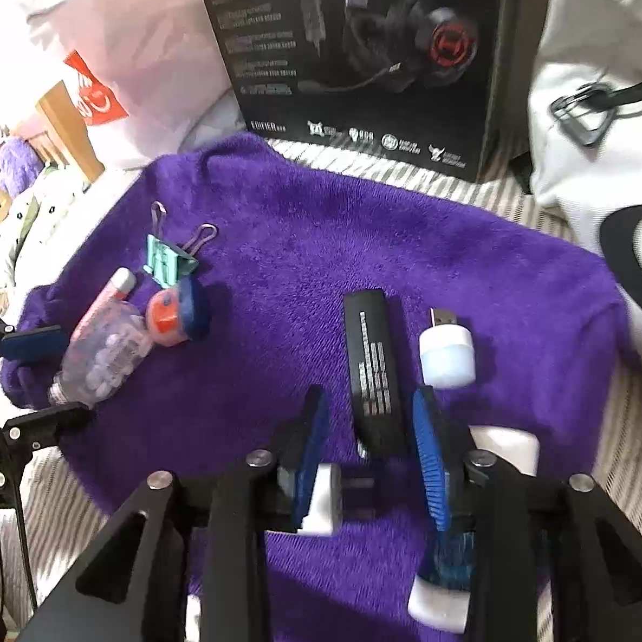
[request] Guess the length of the white USB light near (445, 350). (Unit: mm) Roughly is fine.
[reply] 36 mm.
[request] Let me know the depth of the white USB light near (445, 350). (Unit: mm) Roughly is fine.
[reply] 133 mm.
[request] I'd like to know the distance between the bottle near (103, 353) and the black stick near (372, 365). (Unit: mm) Roughly is fine.
[reply] 151 mm.
[request] The white USB light near (445, 350) less wide than 40 mm? (Y/N)
[reply] Y.
[request] How far is the bottle near (103, 353) from where the picture was taken? (Unit: mm) Roughly is fine.
[reply] 142 mm.
[request] For this image, determine the depth of the black stick near (372, 365). (Unit: mm) Roughly is fine.
[reply] 143 mm.
[request] Estimate the black stick near (372, 365)'s real width, not how big it looks in the image. (Unit: mm) Roughly is fine.
[reply] 20 mm.
